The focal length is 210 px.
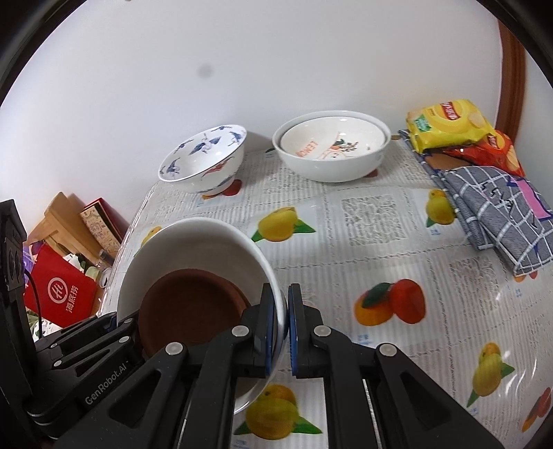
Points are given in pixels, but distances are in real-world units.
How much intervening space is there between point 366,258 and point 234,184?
27.1 centimetres

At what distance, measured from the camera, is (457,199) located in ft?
0.731

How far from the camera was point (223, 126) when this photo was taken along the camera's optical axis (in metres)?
0.389

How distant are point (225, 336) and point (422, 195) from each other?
1.050ft

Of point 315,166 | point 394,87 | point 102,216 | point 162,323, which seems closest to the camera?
point 162,323

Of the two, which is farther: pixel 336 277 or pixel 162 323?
pixel 336 277

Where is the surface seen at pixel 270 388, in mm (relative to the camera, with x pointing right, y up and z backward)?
(-11, -154, -174)

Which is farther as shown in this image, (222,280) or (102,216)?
(102,216)

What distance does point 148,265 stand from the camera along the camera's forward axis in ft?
0.439

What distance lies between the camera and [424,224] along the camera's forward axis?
246 mm

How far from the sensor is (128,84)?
0.958 feet

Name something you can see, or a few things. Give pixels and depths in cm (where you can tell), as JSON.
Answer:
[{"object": "blue-and-white patterned bowl", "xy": [204, 162], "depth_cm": 42.2}, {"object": "brown bowls", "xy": [190, 307], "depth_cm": 11.5}, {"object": "folded grey checked cloth", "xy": [501, 204]}, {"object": "fruit-print cover", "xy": [380, 225], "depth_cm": 26.3}]

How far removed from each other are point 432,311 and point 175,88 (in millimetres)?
568

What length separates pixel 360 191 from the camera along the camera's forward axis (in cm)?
30.0

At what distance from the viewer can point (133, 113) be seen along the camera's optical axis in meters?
0.351

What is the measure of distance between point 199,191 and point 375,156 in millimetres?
285

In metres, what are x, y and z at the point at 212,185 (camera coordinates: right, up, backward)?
(-0.113, 0.084, -0.336)

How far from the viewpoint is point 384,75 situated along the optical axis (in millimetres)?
300
